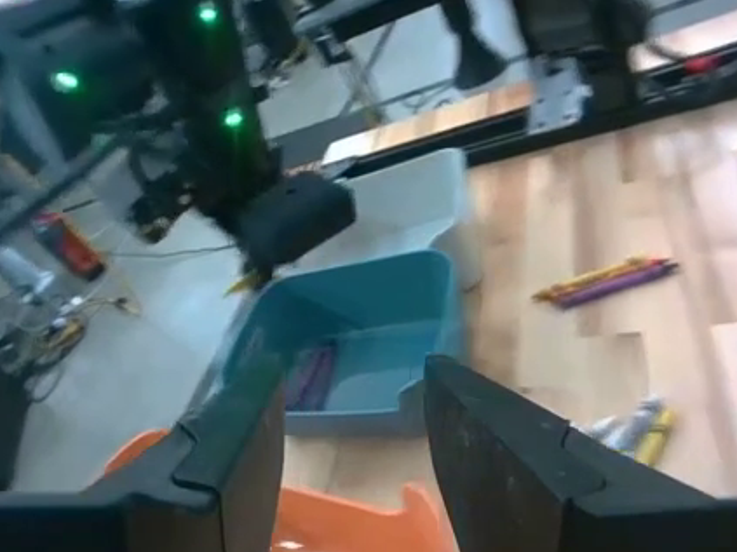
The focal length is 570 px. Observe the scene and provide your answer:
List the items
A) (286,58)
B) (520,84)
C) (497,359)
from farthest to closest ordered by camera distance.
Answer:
(286,58) > (520,84) > (497,359)

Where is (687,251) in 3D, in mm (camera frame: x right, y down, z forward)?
(249, -19, 473)

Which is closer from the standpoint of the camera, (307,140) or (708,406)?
(708,406)

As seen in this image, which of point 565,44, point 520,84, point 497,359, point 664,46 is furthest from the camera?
point 520,84

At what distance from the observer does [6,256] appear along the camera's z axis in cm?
309.7

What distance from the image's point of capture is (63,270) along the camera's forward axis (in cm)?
335.0

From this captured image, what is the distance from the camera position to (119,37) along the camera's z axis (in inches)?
10.36

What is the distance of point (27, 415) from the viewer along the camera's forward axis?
2385 millimetres

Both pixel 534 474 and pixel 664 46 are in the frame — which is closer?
pixel 534 474

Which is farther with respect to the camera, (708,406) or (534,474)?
(708,406)

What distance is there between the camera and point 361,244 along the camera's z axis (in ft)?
2.202

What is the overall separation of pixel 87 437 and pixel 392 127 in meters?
1.865

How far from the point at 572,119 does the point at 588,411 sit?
1.170ft

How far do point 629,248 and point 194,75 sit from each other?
15.03 inches

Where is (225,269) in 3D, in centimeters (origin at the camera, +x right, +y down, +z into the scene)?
(-66.8, -3.2, 256.8)

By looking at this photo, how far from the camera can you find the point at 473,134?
713 mm

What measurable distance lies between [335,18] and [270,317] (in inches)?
25.58

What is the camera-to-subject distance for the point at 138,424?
2.011 meters

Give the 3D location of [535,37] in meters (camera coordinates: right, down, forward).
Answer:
(0.164, -0.238, 0.584)

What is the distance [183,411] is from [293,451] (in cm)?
160.7

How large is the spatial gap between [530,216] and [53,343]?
109.37 inches

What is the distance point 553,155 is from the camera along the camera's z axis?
640 millimetres

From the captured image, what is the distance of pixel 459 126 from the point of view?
0.745m
